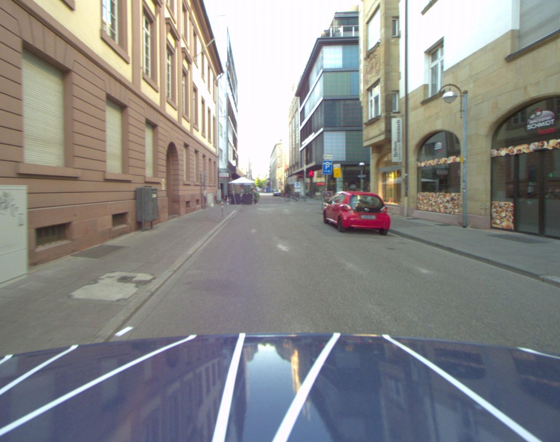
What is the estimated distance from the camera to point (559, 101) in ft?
24.6

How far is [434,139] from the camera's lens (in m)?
13.3

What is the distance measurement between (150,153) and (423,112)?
38.4 ft

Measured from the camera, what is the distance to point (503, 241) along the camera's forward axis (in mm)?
8874

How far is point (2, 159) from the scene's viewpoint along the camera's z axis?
3.86 m

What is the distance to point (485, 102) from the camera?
30.8 ft

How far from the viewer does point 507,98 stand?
8700 mm

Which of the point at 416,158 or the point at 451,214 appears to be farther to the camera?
the point at 416,158

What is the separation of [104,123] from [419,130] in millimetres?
12645

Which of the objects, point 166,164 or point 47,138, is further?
point 166,164

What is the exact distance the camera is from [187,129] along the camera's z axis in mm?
15370

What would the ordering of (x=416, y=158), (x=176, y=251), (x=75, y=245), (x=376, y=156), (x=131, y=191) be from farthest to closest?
(x=376, y=156)
(x=416, y=158)
(x=131, y=191)
(x=176, y=251)
(x=75, y=245)

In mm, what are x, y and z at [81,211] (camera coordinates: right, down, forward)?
(-4602, -195, 5899)

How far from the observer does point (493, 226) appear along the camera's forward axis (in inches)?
386

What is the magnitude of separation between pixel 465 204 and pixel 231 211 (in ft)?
45.2

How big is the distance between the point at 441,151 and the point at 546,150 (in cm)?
640

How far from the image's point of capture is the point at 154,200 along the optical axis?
8992 millimetres

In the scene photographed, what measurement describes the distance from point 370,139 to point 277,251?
38.5 feet

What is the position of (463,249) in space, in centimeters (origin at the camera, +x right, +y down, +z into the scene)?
(463, 68, 804)

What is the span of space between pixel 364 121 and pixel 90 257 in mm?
16173

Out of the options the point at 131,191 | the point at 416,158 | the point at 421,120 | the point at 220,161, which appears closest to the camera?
the point at 131,191

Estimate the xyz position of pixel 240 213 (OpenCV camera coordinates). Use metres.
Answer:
(-2.78, -0.52, 18.49)

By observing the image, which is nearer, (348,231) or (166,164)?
(348,231)
